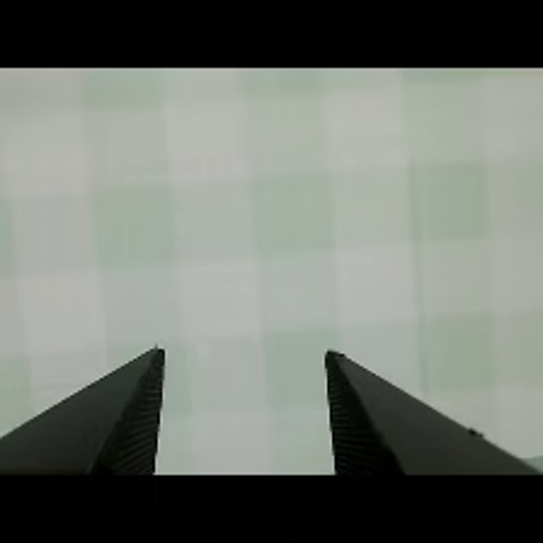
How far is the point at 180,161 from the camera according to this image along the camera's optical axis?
0.29 m

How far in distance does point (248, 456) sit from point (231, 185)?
142 millimetres

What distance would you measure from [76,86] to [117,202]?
0.194 ft

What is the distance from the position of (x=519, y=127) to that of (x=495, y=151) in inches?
0.67

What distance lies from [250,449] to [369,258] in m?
0.12

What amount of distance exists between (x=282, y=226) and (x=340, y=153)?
0.153 ft

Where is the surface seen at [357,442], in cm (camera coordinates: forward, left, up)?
(9.5, -1.7, -2.6)

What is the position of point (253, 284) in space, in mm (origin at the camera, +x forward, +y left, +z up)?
(297, 0, -2)

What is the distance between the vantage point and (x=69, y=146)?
28.7cm

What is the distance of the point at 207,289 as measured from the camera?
29.7cm

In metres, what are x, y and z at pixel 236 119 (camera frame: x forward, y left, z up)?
(0.288, 0.008, 0.080)

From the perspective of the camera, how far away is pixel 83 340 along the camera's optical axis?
297 millimetres

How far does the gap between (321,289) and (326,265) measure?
0.01 metres

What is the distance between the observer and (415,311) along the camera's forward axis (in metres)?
0.30

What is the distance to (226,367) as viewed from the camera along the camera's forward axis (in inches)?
11.88

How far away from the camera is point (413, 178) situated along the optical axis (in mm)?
295

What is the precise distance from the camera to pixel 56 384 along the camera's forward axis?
0.981ft

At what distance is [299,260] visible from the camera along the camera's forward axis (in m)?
0.30
